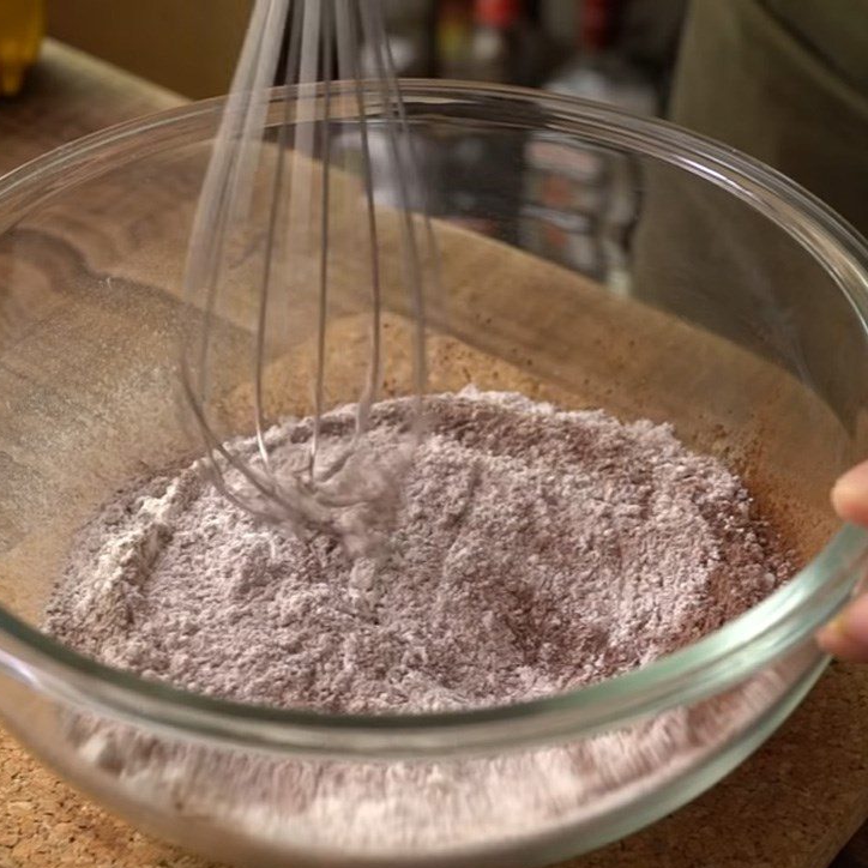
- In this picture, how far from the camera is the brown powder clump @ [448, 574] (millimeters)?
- approx. 578 mm
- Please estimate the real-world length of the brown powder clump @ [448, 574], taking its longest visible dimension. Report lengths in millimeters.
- approx. 180 mm
